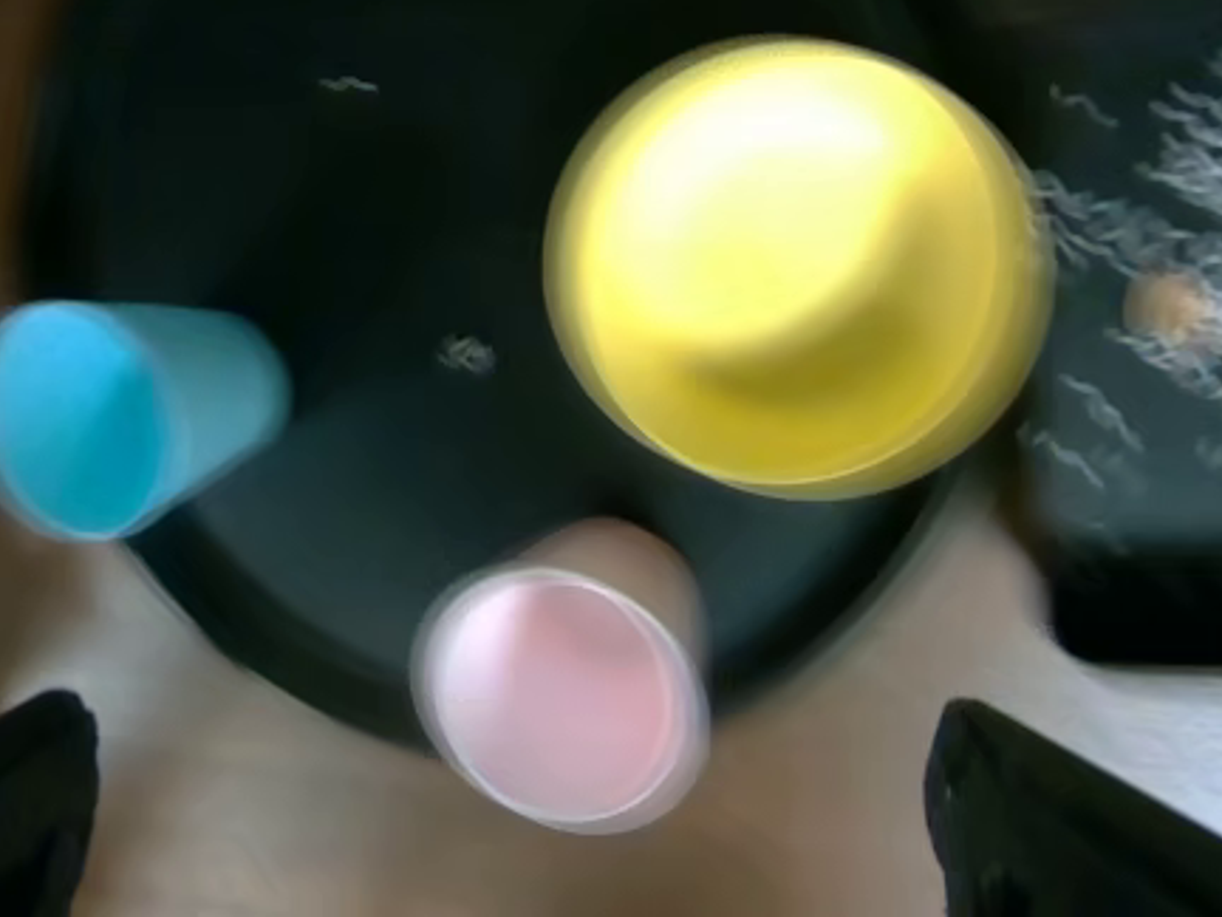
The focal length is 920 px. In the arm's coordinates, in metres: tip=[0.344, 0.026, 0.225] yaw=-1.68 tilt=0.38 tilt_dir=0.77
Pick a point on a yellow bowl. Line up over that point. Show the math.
Yellow bowl: pixel (801, 264)
Where the gripper would land: (701, 401)
Offset right in the picture ≈ 0.028 m
Offset up in the picture ≈ 0.042 m
Picture right, in the arm's axes = (cos(yaw), sin(yaw)) = (cos(-1.68), sin(-1.68)) = (-0.109, -0.994)
Picture up, in the arm's axes = (-sin(yaw), cos(yaw)) = (0.994, -0.109)
Move = offset right · picture right + offset up · picture up = 0.028 · (-0.109, -0.994) + 0.042 · (0.994, -0.109) = (0.039, -0.032) m
Target = tip + move = (0.344, 0.026) + (0.039, -0.032) = (0.383, -0.006) m
Distance to move = √(0.039² + (-0.032)²) = 0.050 m
Lined up before moving (within 0.02 m)? 0.050 ≥ 0.02, so no
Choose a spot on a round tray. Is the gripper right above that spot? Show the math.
Round tray: pixel (340, 66)
Where the gripper would land: (701, 401)
Offset right in the picture ≈ -0.135 m
Offset up in the picture ≈ 0.110 m
Picture right, in the arm's axes = (cos(yaw), sin(yaw)) = (cos(-1.68), sin(-1.68)) = (-0.109, -0.994)
Picture up, in the arm's axes = (-sin(yaw), cos(yaw)) = (0.994, -0.109)
Move = offset right · picture right + offset up · picture up = -0.135 · (-0.109, -0.994) + 0.110 · (0.994, -0.109) = (0.124, 0.122) m
Target = tip + move = (0.344, 0.026) + (0.124, 0.122) = (0.468, 0.148) m
Distance to move = √(0.124² + 0.122²) = 0.174 m
Lined up (within 0.02 m)? 0.174 ≥ 0.02, so no
